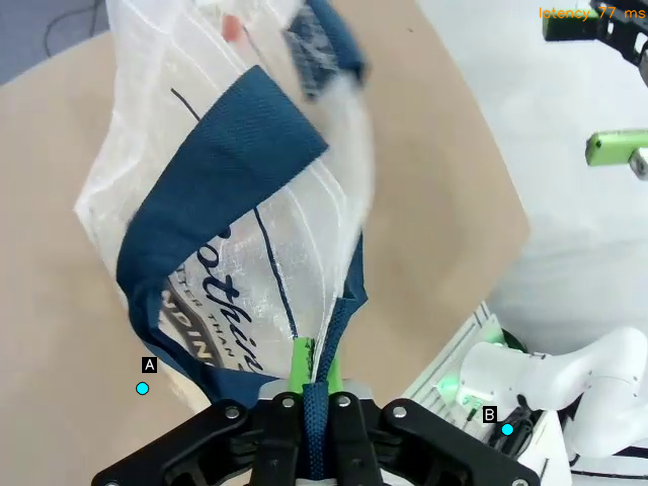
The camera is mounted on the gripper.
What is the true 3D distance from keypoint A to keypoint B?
It's about 87.5 cm.
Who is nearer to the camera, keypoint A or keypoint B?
Keypoint A is closest.
